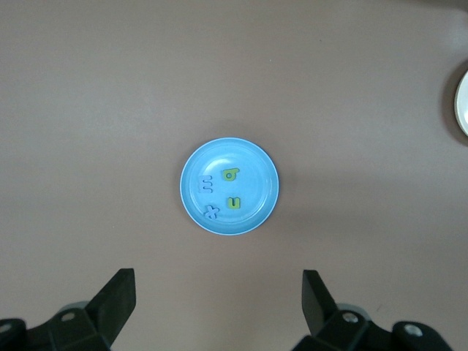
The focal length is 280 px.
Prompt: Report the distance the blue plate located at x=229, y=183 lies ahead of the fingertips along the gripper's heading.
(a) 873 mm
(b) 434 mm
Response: (b) 434 mm

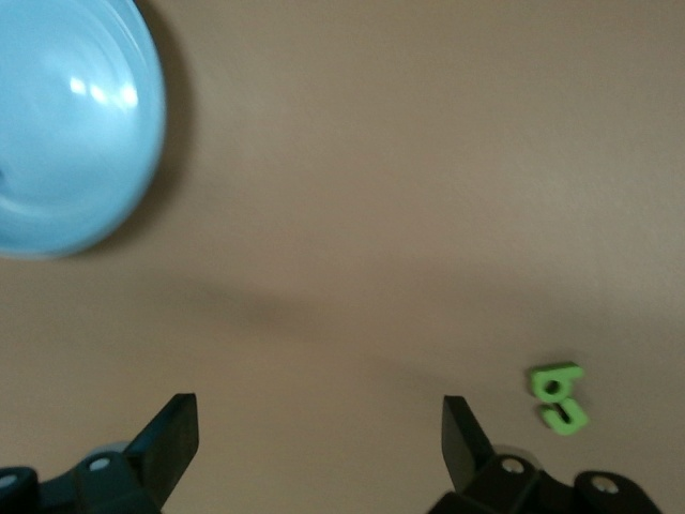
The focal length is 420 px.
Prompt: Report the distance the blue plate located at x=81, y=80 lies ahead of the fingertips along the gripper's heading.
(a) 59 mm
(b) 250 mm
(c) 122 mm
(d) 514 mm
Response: (c) 122 mm

